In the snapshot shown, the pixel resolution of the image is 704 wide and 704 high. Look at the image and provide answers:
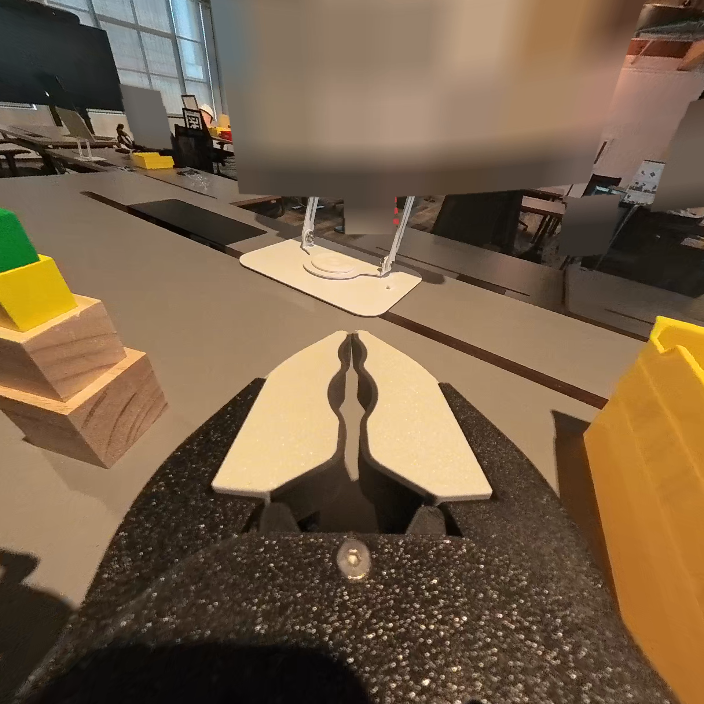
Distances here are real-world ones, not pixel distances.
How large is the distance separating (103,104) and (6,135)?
5.742ft

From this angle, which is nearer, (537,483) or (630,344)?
(537,483)

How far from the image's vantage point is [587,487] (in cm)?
20.0

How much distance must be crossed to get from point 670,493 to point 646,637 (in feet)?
0.206

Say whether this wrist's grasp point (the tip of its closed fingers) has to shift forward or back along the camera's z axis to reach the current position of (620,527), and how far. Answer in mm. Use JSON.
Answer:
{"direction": "forward", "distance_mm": 21}

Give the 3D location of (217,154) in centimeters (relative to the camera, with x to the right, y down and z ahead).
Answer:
(-205.9, -302.2, 451.2)

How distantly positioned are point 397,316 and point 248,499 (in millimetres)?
303

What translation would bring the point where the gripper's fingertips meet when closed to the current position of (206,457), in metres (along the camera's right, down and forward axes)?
(-0.033, 0.035, -0.074)

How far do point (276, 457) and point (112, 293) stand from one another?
13.86 inches

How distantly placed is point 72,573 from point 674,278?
261.6 cm

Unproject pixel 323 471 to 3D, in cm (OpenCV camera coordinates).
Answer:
(-0.7, 2.8, 6.9)

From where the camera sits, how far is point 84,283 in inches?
12.71

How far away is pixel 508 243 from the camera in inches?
114.80

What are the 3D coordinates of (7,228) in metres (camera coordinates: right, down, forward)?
(-0.135, -0.048, 0.116)

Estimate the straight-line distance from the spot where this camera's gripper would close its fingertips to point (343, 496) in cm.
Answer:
10.3

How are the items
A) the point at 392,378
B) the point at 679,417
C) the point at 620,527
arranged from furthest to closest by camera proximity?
1. the point at 620,527
2. the point at 679,417
3. the point at 392,378

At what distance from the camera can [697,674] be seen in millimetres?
105

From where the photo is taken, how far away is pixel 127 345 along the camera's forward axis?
10.10 inches

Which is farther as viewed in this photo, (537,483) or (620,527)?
(620,527)

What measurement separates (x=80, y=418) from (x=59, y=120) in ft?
21.988

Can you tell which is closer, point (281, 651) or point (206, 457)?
point (281, 651)

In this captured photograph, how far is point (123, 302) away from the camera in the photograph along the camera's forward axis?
30.4 centimetres

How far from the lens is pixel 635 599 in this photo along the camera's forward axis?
141mm

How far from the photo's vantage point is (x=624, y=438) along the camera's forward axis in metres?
0.182

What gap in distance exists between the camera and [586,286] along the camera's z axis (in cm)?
159.8

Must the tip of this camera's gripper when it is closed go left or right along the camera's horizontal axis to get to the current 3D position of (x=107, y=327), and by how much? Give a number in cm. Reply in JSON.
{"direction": "left", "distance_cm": 13.3}

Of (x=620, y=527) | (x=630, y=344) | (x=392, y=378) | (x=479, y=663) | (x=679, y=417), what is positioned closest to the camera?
(x=479, y=663)
